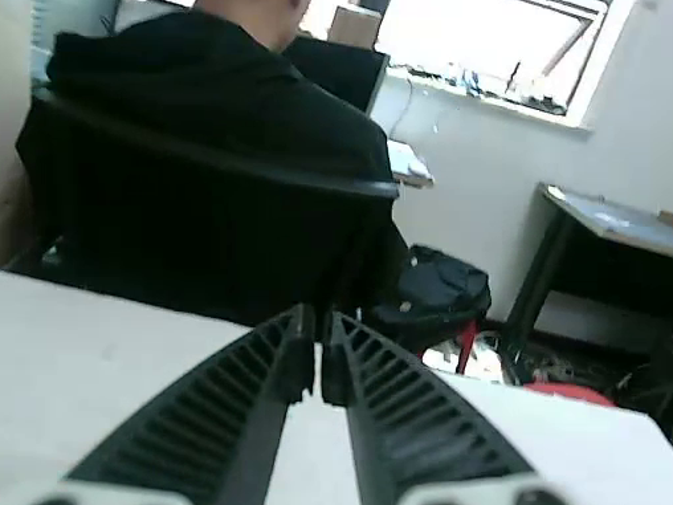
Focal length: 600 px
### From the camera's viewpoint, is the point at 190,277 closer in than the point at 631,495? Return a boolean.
false

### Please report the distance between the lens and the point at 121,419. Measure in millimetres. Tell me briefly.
461 millimetres from the camera.

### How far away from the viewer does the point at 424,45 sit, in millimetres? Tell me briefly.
It's 2020 millimetres away.

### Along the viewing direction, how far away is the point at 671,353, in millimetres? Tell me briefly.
1935 millimetres from the camera.

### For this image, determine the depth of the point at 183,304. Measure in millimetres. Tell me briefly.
838 millimetres or so.

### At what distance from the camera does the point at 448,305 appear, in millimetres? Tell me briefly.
1445 millimetres from the camera.

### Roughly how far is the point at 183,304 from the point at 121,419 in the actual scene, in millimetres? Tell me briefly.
Around 384 millimetres, point to point.

